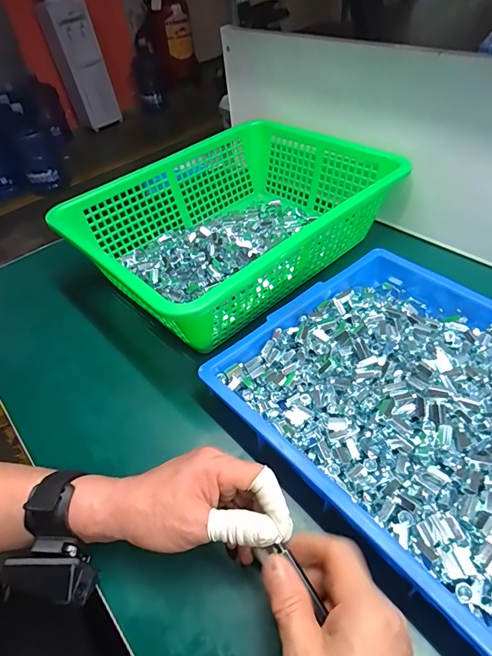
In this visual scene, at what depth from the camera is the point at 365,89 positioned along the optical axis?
53.7cm

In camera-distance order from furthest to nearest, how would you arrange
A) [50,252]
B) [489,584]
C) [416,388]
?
[50,252]
[416,388]
[489,584]

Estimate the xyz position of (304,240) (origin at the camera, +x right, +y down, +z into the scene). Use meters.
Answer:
(0.062, -0.093, 0.431)

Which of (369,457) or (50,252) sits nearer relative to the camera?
(369,457)

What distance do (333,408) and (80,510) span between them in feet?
0.767

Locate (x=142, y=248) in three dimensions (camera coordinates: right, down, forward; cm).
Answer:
(-16.0, -12.1, 61.4)

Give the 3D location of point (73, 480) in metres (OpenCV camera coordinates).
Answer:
(-0.137, 0.121, 0.309)

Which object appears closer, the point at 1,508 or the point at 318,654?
the point at 318,654

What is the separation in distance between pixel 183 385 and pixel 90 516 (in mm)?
176

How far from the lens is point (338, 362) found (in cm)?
41.0

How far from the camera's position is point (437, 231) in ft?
1.884

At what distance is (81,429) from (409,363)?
1.139ft

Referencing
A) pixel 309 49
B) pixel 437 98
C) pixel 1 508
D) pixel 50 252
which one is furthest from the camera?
pixel 50 252

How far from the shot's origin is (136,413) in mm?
428

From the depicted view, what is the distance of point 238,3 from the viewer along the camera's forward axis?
660 millimetres

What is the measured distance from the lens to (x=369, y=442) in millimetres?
353

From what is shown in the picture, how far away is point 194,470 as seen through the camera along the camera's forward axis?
11.56 inches

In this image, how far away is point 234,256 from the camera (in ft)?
1.632

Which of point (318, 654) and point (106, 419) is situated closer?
point (318, 654)

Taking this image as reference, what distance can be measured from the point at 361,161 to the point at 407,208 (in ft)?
0.306

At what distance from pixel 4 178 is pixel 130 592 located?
2.758 m

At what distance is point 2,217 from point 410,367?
2632 millimetres

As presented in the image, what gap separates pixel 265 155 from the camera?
698mm
